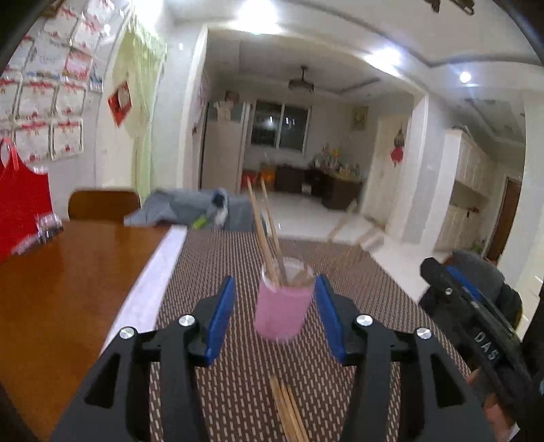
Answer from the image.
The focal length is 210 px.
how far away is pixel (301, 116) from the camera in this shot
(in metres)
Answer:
4.1 metres
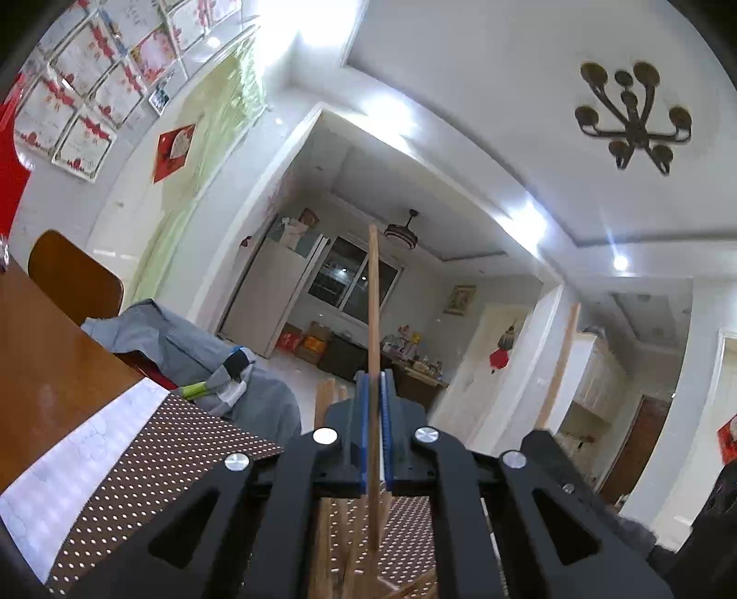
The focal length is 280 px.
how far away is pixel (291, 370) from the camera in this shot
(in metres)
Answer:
3.3 metres
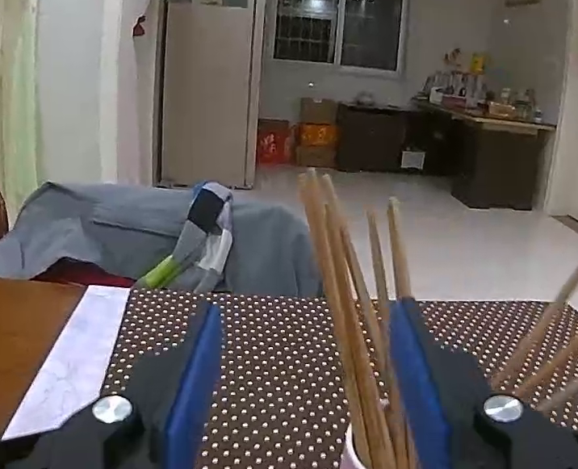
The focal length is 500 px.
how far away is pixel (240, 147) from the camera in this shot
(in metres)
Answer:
3.5 metres
